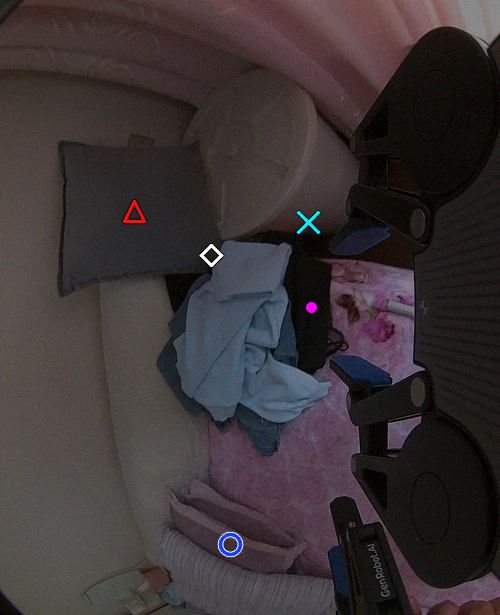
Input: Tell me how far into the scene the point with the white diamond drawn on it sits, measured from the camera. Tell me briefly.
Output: Around 679 millimetres.
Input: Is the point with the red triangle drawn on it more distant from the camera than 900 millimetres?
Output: No.
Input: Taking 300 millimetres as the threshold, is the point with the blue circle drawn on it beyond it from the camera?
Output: Yes.
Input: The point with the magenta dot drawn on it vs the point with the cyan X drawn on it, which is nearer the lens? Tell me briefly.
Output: I'd say the point with the magenta dot drawn on it.
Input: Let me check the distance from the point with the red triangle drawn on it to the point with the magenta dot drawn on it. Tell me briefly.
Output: Estimated: 450 millimetres.
